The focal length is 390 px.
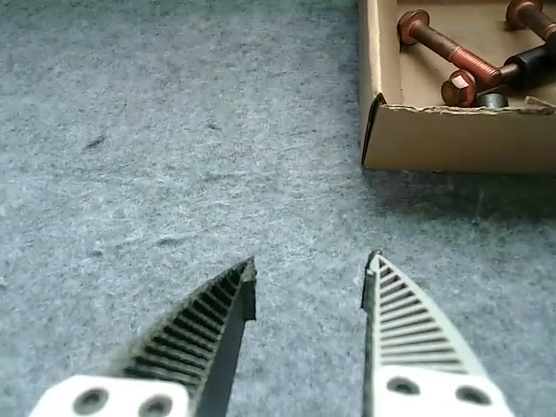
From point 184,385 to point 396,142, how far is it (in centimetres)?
14.3

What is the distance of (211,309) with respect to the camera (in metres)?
0.103

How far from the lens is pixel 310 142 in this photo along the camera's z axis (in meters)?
0.218

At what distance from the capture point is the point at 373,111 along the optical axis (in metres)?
0.169

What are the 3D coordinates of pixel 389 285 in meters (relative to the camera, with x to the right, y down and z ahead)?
(0.031, 0.022, 0.110)

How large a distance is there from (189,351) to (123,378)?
15 millimetres

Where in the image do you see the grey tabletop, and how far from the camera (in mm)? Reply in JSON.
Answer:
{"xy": [173, 131], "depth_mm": 228}

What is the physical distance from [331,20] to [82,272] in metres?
0.219

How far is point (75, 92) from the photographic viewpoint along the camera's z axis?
24.9 centimetres

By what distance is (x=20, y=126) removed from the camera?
0.238m

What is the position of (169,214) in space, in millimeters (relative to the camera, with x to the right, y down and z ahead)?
(-56, 3, 202)

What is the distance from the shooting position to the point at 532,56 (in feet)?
0.692

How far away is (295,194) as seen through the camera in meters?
0.202

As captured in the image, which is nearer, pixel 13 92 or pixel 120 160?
pixel 120 160

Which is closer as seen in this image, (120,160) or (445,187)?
(445,187)

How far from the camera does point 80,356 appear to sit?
17.1cm

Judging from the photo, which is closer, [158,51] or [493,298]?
[493,298]

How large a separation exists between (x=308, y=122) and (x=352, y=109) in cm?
2.7
